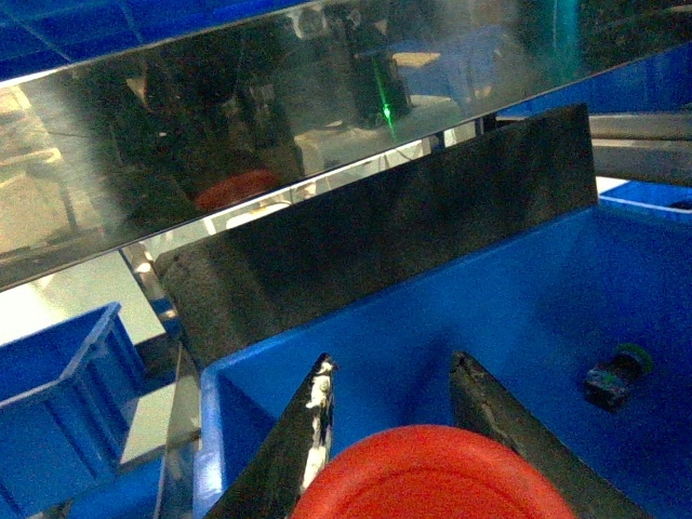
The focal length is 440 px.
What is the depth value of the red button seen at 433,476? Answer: 63 mm
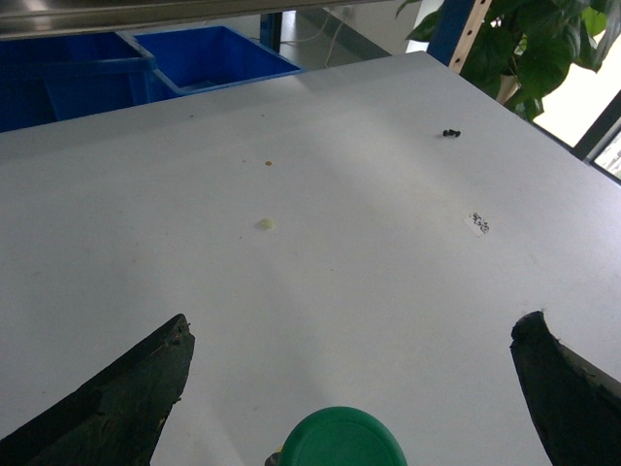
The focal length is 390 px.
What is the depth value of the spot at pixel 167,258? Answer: 278 mm
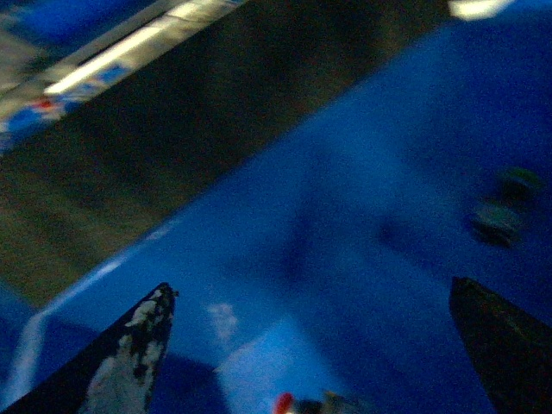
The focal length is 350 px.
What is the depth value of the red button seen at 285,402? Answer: 269 mm
